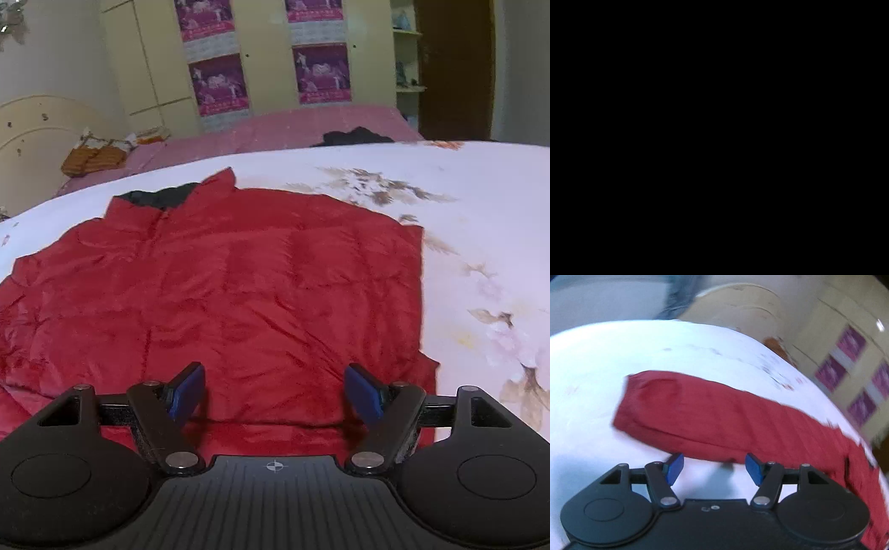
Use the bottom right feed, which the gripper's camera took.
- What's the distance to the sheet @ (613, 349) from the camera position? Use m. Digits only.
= 0.262
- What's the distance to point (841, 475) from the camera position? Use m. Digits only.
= 0.233
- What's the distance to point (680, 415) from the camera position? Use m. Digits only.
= 0.180
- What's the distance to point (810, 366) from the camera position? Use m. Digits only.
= 2.039
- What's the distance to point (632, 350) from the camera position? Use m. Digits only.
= 0.279
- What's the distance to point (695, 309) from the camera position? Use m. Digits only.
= 0.853
